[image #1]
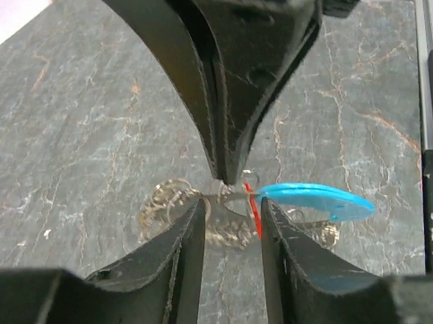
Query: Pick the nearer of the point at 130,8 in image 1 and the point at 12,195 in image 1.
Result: The point at 130,8 in image 1
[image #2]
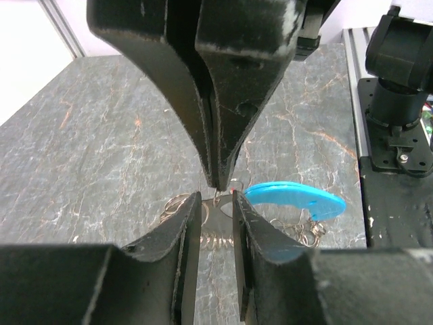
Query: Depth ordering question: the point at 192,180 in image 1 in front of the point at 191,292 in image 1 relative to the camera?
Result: Nope
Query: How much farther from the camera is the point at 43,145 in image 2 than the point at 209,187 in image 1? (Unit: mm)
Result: 130 mm
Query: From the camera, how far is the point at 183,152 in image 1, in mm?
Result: 403 mm
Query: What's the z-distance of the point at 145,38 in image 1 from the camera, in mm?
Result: 96 mm
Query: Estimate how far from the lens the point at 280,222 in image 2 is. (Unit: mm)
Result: 313 mm
